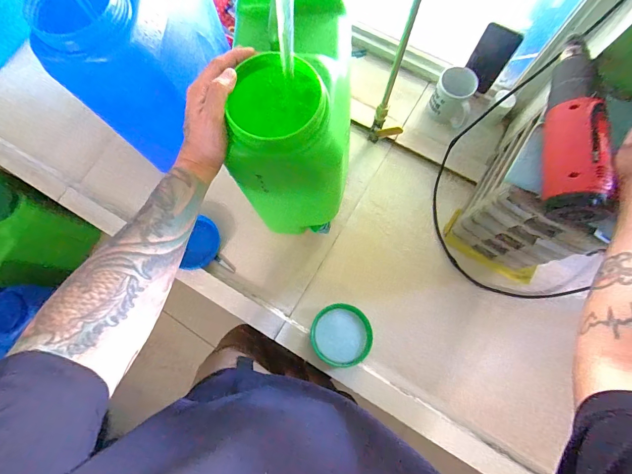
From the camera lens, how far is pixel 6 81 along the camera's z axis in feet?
3.047

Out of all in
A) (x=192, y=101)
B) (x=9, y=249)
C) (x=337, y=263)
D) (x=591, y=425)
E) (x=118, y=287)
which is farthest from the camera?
(x=9, y=249)

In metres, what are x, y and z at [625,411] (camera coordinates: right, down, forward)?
(0.210, 0.119, 0.232)

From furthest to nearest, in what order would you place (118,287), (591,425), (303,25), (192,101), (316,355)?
1. (316,355)
2. (303,25)
3. (192,101)
4. (118,287)
5. (591,425)

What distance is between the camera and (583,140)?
41.6cm

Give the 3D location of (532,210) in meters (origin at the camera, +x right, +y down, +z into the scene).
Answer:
(0.320, -0.038, 0.505)

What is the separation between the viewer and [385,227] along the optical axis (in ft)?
2.597

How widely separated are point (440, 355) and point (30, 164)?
3.542 ft

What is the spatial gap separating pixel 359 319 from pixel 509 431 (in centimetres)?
35.1

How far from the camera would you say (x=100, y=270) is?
31.4cm

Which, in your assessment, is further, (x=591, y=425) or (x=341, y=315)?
(x=341, y=315)

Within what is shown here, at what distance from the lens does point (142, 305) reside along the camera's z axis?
33.0cm

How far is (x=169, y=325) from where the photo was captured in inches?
54.19

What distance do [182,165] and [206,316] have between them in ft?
3.709

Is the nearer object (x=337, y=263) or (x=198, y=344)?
(x=337, y=263)

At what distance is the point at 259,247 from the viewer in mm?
791

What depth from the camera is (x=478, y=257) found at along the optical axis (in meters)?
0.736

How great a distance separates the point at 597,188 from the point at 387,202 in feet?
1.420

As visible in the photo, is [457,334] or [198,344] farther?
[198,344]

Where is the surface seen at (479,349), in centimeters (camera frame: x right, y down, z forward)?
(34.3, 23.6, 71.8)

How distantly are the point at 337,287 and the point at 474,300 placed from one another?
0.295 m

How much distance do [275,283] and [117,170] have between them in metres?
0.508

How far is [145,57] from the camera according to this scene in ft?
1.605
